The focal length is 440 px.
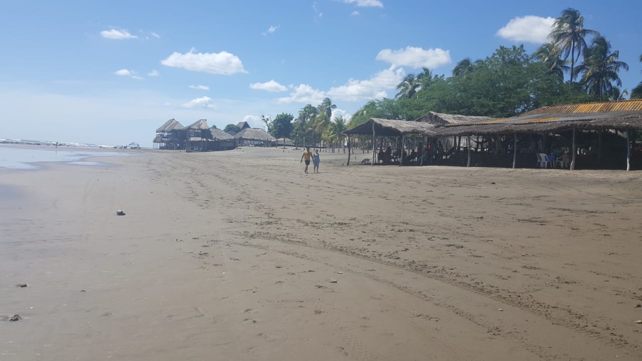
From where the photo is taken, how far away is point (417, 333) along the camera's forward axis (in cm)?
346

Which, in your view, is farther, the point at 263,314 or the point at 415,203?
the point at 415,203

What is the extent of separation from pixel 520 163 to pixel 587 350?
20393 millimetres

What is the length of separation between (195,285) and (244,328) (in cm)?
126

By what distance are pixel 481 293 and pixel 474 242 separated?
7.01 feet

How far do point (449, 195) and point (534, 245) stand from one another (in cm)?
542

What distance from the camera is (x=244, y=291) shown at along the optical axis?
4.40 metres

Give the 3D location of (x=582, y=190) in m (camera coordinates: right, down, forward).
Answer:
(7.04, 0.28, 11.95)

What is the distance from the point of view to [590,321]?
142 inches

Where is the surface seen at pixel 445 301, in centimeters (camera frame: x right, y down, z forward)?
(115, 111, 410)

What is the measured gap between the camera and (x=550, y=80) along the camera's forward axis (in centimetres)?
3269

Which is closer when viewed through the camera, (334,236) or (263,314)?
(263,314)

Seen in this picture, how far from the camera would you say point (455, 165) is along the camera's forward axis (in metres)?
23.3

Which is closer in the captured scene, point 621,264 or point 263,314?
point 263,314

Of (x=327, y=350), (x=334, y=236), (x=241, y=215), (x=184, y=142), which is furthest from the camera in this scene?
(x=184, y=142)

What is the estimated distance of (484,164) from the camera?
22.7 m

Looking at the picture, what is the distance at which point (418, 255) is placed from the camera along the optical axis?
18.6ft

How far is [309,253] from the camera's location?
229 inches

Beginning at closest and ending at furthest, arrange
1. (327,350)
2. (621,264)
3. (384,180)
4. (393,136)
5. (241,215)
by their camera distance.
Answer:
1. (327,350)
2. (621,264)
3. (241,215)
4. (384,180)
5. (393,136)

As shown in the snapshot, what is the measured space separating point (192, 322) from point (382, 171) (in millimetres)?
17525

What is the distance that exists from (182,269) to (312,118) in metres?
62.9

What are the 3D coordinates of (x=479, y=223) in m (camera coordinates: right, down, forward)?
(2.73, 0.75, 7.67)

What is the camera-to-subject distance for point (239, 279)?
15.7 ft
